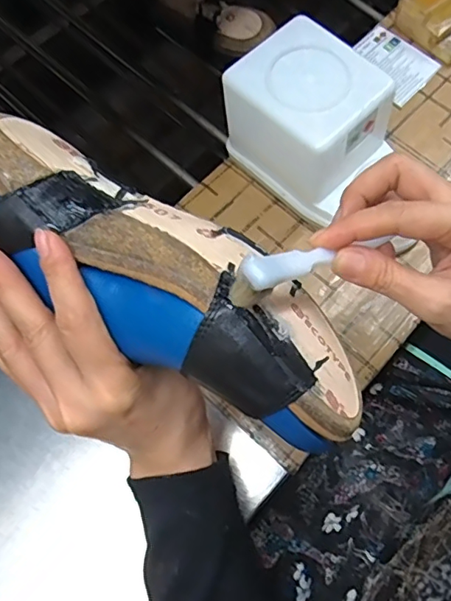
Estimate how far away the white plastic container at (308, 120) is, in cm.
44.5
